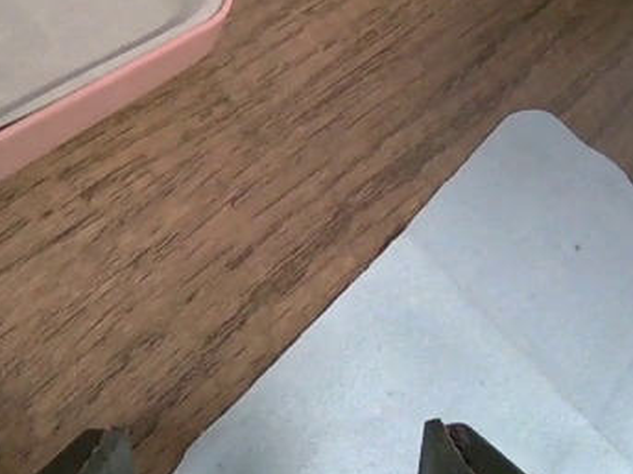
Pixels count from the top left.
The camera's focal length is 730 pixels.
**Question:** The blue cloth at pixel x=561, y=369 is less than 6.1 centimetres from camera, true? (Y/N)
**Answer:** N

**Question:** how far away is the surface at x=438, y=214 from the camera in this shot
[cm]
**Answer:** 15.8 centimetres

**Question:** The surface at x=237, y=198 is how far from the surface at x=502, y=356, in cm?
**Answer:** 6.2 centimetres

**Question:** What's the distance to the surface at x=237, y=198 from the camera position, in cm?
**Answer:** 14.3 centimetres

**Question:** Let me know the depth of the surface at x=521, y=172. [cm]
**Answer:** 17.2 centimetres

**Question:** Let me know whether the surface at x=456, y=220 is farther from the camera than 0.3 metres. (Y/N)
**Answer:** N

